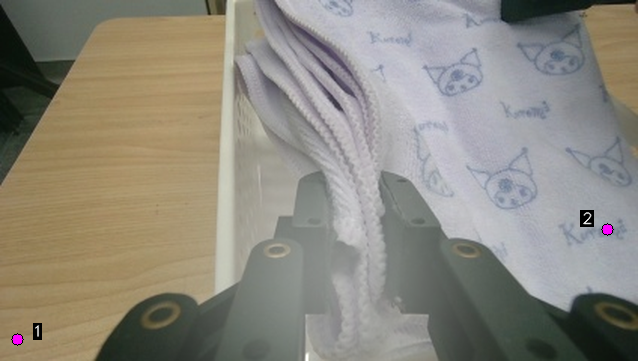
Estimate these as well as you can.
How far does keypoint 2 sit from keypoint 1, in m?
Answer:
approximately 0.284 meters
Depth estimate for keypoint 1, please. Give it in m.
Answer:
approximately 0.161 meters
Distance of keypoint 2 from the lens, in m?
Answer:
approximately 0.144 meters
